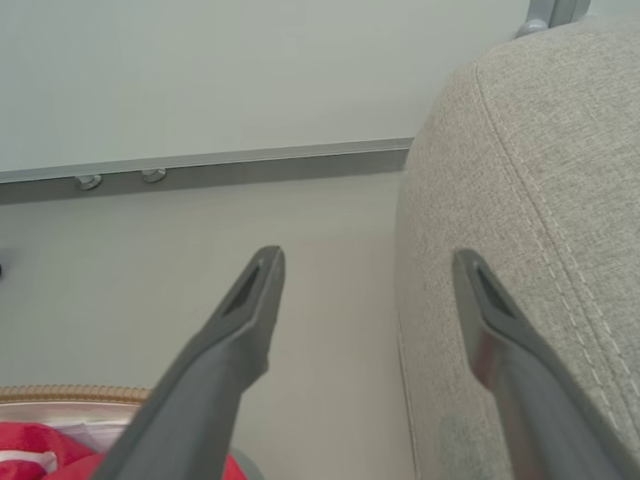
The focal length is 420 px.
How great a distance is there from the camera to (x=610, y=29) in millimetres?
220

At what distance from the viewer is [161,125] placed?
591mm

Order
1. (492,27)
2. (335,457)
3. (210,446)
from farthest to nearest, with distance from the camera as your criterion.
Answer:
(492,27)
(335,457)
(210,446)

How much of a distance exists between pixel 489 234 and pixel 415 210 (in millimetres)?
80

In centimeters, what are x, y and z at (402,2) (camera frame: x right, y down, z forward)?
(9.4, -27.3, 46.7)

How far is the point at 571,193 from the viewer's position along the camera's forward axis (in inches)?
6.26

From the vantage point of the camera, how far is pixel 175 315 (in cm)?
54.4

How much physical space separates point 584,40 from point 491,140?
0.087 meters

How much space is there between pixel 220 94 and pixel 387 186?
276 millimetres

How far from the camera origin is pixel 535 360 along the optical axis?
0.072 meters

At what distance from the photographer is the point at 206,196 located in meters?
0.683

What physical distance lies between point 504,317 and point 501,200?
0.115 metres

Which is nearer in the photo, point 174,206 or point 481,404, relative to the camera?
point 481,404

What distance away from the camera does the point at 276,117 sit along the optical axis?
1.911 ft

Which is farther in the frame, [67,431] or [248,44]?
[248,44]

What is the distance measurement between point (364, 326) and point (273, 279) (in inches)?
16.38

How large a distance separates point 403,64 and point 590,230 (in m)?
0.435

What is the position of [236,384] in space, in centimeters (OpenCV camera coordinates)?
(-1.6, 2.8, 8.3)

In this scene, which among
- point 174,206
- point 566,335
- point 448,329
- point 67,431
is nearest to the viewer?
point 566,335

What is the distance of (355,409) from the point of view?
17.32 inches

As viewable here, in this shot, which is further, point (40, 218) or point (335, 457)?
point (40, 218)

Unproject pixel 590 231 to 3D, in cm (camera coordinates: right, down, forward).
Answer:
(9.9, -0.3, 14.6)

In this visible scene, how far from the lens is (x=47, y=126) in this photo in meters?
0.590
